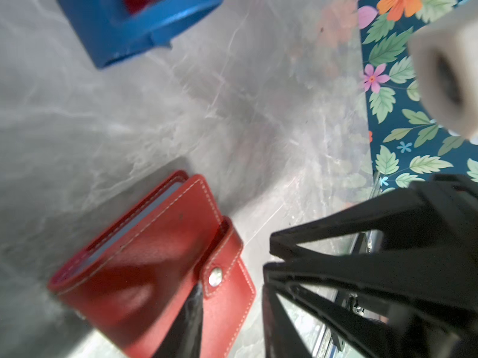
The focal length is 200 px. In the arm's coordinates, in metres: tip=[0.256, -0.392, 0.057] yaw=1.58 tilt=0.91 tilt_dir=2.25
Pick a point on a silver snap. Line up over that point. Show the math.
Silver snap: at (216, 276)
Going straight down, the gripper lands at: (213, 280)
Error right in the picture ≈ 0.002 m
Error up in the picture ≈ 0.001 m
Picture right, in the arm's axes = (cos(yaw), sin(yaw)) = (cos(1.58), sin(1.58)) = (-0.009, 1.000)
Picture up, in the arm's axes = (-sin(yaw), cos(yaw)) = (-1.000, -0.009)
Move = error right × picture right + error up × picture up = 0.002 × (-0.009, 1.000) + 0.001 × (-1.000, -0.009) = (-0.001, 0.002) m
Goal = tip + move = (0.256, -0.392) + (-0.001, 0.002) = (0.255, -0.390) m
Distance to move = √((-0.001)² + 0.002²) = 0.002 m
Already lined up (within 0.02 m)? 0.002 < 0.02, so yes
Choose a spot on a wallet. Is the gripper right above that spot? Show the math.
Wallet: at (170, 249)
Going straight down, the gripper lands at: (213, 280)
Error right in the picture ≈ -0.025 m
Error up in the picture ≈ 0.020 m
Picture right, in the arm's axes = (cos(yaw), sin(yaw)) = (cos(1.58), sin(1.58)) = (-0.009, 1.000)
Picture up, in the arm's axes = (-sin(yaw), cos(yaw)) = (-1.000, -0.009)
Move = error right × picture right + error up × picture up = -0.025 × (-0.009, 1.000) + 0.020 × (-1.000, -0.009) = (-0.020, -0.025) m
Goal = tip + move = (0.256, -0.392) + (-0.020, -0.025) = (0.236, -0.417) m
Distance to move = √((-0.020)² + (-0.025)²) = 0.032 m
Lined up (within 0.02 m)? 0.032 ≥ 0.02, so no
